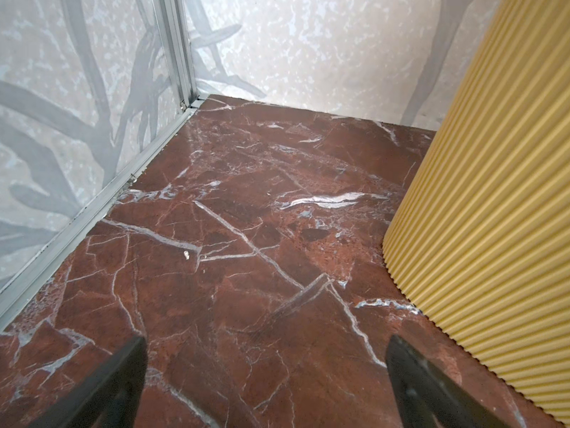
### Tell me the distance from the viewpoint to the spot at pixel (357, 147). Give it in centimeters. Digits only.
34.1

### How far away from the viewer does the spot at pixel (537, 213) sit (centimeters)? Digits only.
11.2

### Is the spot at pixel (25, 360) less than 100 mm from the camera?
No.

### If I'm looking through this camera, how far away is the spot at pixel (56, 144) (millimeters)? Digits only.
242

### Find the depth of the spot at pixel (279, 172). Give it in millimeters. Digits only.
292

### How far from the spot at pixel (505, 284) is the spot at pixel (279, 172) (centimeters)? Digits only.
21.5

